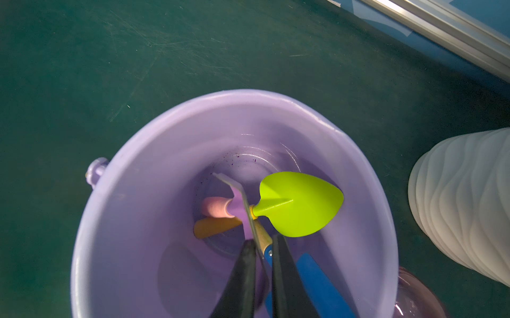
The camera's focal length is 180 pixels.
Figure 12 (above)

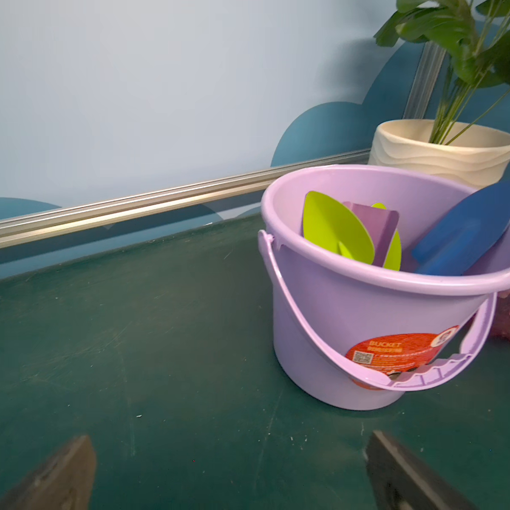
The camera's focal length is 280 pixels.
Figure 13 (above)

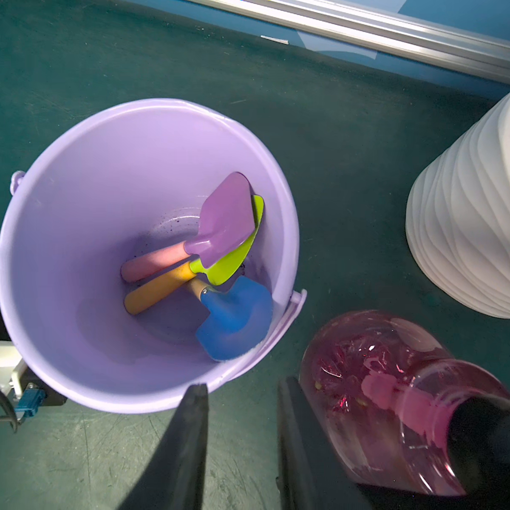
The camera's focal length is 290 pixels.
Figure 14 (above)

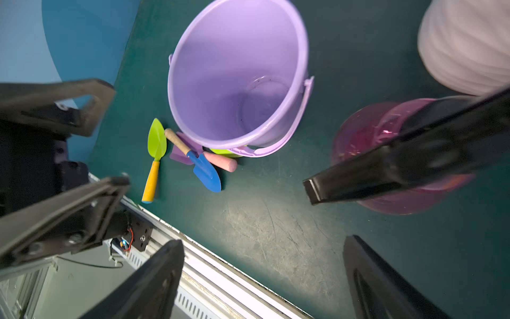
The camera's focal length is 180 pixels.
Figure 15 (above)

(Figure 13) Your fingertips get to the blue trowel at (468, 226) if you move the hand 20.7 cm right, 1.3 cm up and 17.7 cm forward.
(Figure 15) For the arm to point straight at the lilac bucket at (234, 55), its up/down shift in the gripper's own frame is 8.5 cm up.
